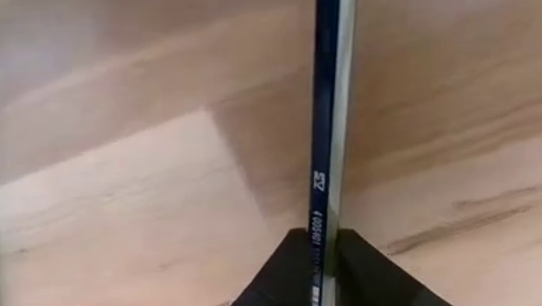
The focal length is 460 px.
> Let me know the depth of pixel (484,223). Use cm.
10.9 cm
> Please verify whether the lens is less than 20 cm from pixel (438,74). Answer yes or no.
yes
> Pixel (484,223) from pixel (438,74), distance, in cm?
4.1 cm
